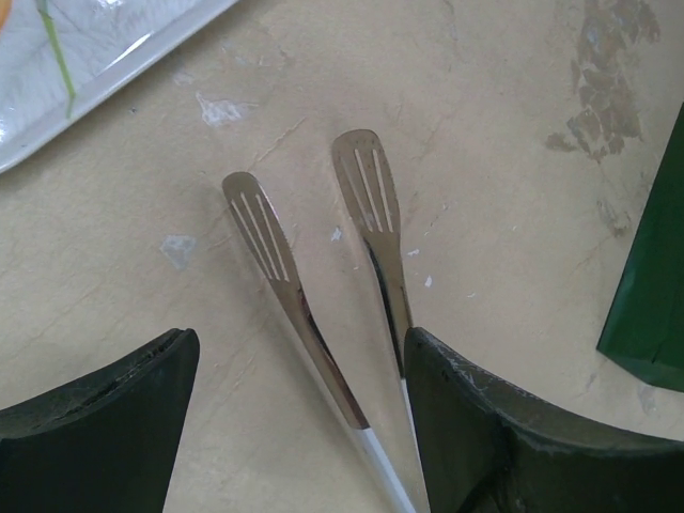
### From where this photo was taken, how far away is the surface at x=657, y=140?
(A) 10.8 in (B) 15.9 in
B

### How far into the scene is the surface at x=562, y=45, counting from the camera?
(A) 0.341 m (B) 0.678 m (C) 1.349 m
A

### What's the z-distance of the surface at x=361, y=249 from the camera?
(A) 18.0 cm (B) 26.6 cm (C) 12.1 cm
B

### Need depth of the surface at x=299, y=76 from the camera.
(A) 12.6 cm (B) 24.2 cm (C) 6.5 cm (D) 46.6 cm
B

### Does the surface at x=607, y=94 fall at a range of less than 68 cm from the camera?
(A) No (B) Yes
B

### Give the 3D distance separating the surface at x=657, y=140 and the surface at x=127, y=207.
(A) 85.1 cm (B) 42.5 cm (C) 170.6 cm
B

